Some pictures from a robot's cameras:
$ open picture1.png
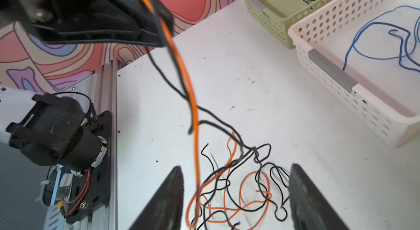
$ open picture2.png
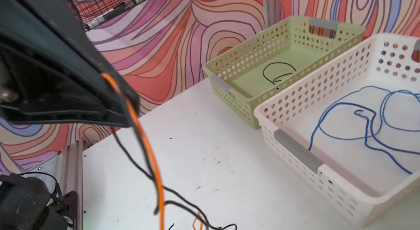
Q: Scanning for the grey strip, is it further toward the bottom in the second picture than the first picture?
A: yes
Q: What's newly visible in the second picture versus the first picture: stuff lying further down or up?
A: up
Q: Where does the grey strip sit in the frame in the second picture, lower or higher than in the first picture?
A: lower
